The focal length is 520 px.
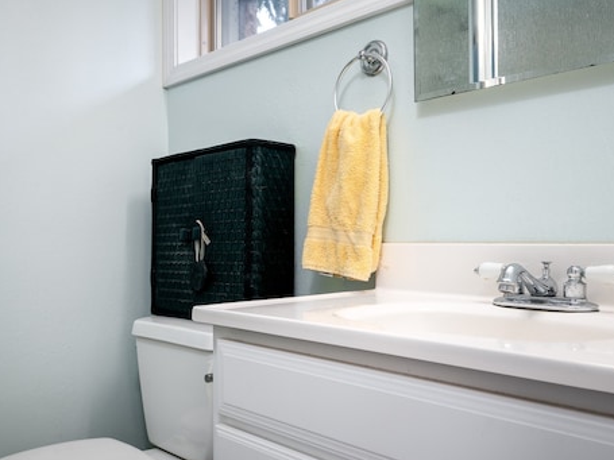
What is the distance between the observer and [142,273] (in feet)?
5.33

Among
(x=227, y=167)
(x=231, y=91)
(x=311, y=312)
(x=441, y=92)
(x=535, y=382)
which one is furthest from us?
(x=231, y=91)

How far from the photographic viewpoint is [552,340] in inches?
32.7

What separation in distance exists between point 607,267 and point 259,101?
958mm

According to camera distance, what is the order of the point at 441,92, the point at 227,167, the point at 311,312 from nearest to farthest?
the point at 311,312, the point at 441,92, the point at 227,167

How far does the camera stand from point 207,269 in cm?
134

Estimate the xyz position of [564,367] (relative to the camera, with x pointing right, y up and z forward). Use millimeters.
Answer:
(230, -124, 488)

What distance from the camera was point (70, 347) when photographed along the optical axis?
57.0 inches

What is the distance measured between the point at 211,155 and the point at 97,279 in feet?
1.75

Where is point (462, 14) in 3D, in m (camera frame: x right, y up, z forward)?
(0.31, 0.43, 1.09)

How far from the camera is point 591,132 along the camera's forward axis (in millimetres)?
936

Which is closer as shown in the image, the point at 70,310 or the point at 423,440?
the point at 423,440

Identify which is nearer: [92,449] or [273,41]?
[92,449]

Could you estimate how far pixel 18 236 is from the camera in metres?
1.36

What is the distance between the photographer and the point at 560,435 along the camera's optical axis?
1.64 ft

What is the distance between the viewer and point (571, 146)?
96 centimetres

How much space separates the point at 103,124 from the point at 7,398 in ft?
2.69

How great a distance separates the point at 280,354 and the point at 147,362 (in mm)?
746

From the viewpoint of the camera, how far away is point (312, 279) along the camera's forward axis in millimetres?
1327

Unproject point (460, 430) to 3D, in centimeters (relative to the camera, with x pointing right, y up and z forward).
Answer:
(16, -21, 56)

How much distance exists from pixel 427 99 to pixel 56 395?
124 centimetres

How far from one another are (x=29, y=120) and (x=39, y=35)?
9.6 inches

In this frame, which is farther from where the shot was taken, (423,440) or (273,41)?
(273,41)
